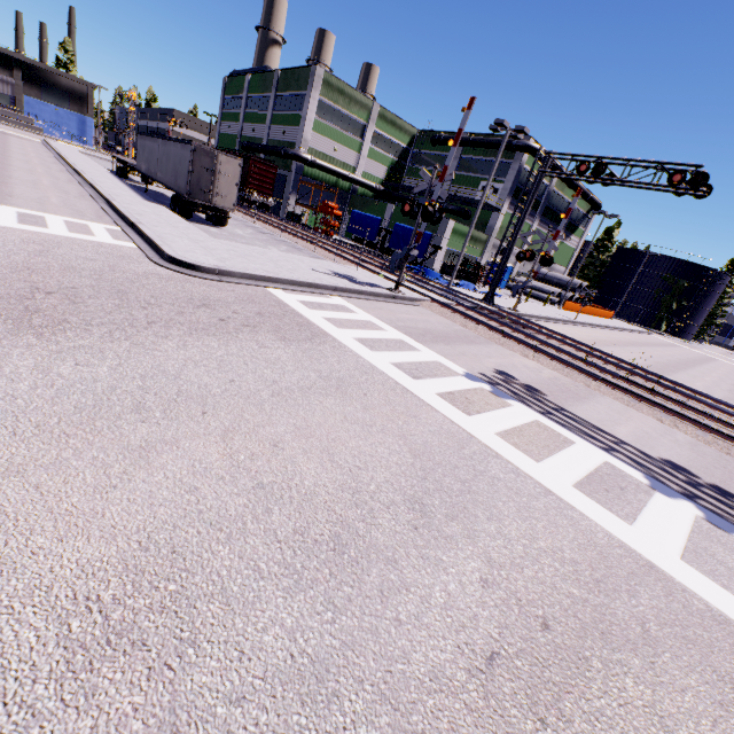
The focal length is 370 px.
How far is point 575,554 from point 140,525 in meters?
4.43

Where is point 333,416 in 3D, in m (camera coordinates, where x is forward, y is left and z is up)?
(5.36, 0.49, -0.73)

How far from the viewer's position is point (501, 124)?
69.8ft

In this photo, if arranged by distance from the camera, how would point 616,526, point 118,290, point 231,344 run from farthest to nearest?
point 118,290
point 231,344
point 616,526

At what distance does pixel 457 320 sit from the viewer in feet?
50.4

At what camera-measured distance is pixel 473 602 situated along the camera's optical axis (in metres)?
3.19

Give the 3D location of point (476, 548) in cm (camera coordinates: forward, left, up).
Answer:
(379, -113, -188)

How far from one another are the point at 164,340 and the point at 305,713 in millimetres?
5462

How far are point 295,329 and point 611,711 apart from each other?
295 inches

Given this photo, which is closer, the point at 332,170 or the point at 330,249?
the point at 330,249

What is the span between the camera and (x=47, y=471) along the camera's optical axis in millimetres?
3129

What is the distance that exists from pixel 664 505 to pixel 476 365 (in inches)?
204

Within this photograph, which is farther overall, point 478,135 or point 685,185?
point 478,135

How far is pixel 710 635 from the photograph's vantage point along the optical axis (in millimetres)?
3646

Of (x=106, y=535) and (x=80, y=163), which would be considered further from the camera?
(x=80, y=163)

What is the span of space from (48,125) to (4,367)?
299ft

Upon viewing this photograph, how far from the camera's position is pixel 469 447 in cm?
573

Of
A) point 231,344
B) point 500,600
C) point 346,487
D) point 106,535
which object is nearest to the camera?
point 106,535

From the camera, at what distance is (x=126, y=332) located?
589 cm

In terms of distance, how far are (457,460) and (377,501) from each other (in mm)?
1739

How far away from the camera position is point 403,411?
20.4 feet

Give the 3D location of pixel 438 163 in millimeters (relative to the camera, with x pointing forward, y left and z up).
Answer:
(45812, -8948, 25412)

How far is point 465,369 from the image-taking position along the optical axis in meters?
9.49
